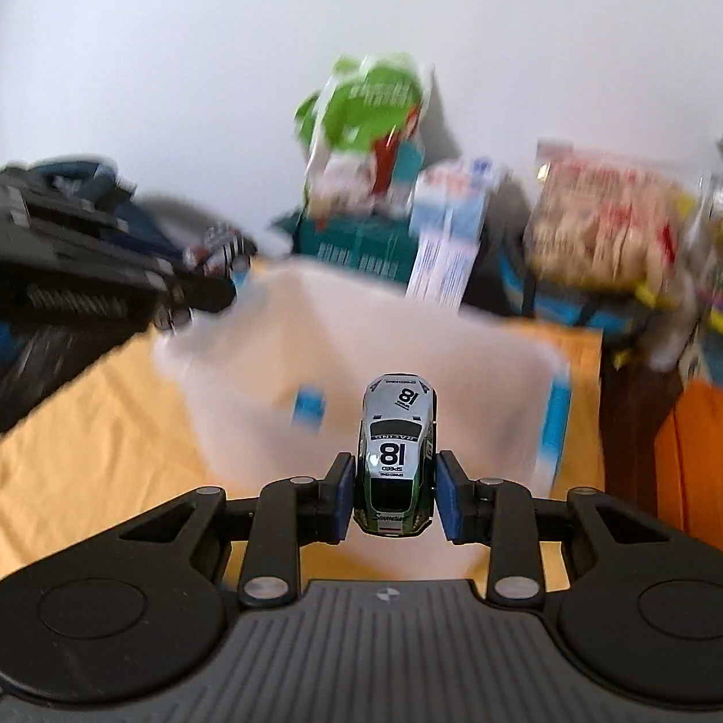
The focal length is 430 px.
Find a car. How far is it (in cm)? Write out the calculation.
Pixel: (394, 475)
Edges: (358, 453), (434, 456)
Size in the image = sqrt((434 - 358)^2 + (456 - 453)^2) = 76 px
True size ≈ 2.2 cm
Depth = focal length * true size / size in the image = 430 * 2.2 / 76 = 12.4 cm
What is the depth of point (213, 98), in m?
0.637
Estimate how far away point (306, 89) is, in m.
0.602
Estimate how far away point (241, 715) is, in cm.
3.2
